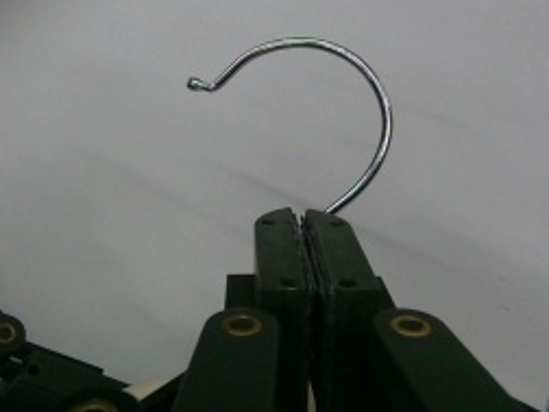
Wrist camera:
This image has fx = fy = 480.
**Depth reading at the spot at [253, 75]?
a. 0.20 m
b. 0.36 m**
a.

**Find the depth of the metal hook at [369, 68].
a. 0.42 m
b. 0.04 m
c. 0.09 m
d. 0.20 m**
d.

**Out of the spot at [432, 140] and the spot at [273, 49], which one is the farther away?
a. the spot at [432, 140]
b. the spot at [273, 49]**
b.

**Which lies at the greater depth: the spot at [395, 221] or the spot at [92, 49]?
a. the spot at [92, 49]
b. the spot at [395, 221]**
a.

